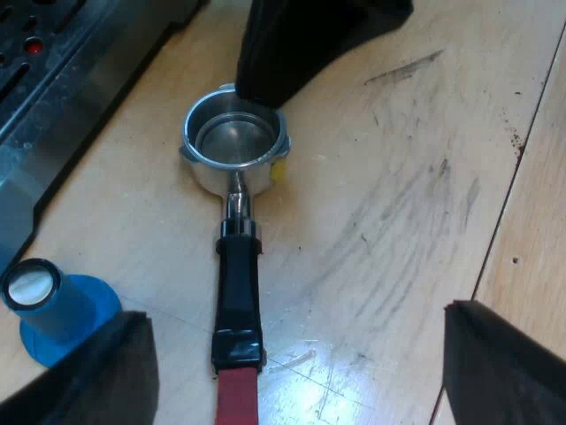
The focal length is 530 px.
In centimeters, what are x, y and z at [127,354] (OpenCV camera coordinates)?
(-3.0, 2.4, 10.1)

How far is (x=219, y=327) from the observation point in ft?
0.888

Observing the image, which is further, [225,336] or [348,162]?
[348,162]

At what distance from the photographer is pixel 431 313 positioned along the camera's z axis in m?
0.307

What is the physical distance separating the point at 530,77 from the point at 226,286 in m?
0.265

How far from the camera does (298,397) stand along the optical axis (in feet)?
0.926

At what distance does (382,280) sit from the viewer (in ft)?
1.025

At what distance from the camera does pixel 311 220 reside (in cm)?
32.4

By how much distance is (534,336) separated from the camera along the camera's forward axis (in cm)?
30.5

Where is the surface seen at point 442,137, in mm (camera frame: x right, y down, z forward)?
(101, -58, 356)

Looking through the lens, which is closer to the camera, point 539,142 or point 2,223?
point 2,223

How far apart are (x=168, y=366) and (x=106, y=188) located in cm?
11.3

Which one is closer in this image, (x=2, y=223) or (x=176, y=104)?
(x=2, y=223)

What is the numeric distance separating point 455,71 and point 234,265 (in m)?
0.217

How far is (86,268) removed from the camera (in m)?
0.301

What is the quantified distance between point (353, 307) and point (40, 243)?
0.180 m

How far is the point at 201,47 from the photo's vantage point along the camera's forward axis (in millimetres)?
371
